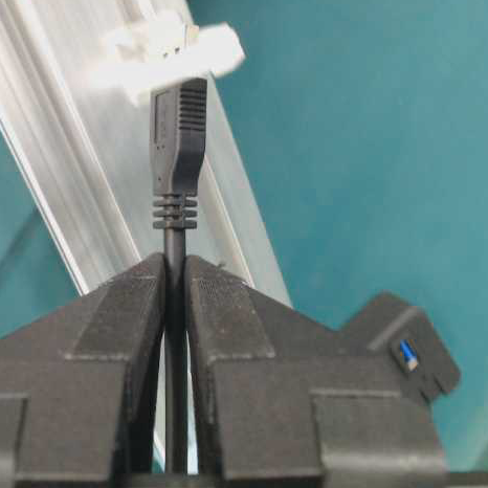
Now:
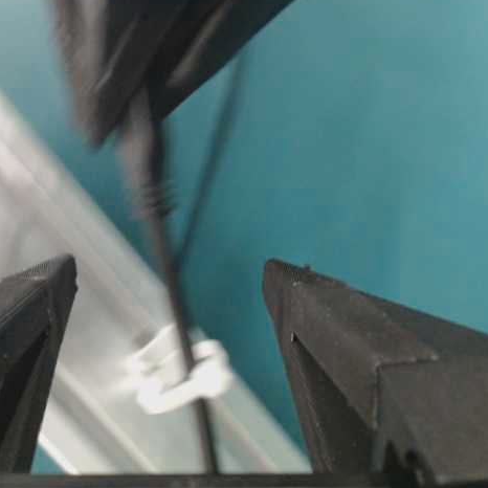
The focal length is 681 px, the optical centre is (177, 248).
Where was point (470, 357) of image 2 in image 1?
on the gripper
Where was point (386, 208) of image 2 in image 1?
[427, 17]
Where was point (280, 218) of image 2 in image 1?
out of view
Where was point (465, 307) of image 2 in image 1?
[467, 154]
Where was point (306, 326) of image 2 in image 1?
on the gripper
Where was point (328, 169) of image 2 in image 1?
out of view
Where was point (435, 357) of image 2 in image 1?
on the gripper
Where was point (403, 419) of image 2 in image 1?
on the gripper
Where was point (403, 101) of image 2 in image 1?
out of view
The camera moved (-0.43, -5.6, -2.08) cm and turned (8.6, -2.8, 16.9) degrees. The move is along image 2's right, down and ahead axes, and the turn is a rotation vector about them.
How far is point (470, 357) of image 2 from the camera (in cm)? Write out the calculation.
Match in image 1: it moves with the camera, so can't triangulate
Estimated depth ≈ 9.5 cm
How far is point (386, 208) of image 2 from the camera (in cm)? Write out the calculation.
Match in image 1: (427, 17)
Lens distortion: small
Corrected for the turn = (427, 17) rotated by (-8.6, 2.8, -16.9) degrees = (391, 58)
Parallax in y = 58 − 208 = -150 px
Pixels from centre = 58 − 248 = -190 px
Depth = (focal length × move down − pixels from centre × move ahead) / parallax = (681 × (-5.6) − (-190) × (-2.08)) / (-150) = (-3813.6 − 395.2) / (-150) = -4208.8 / (-150) = 28.1 cm
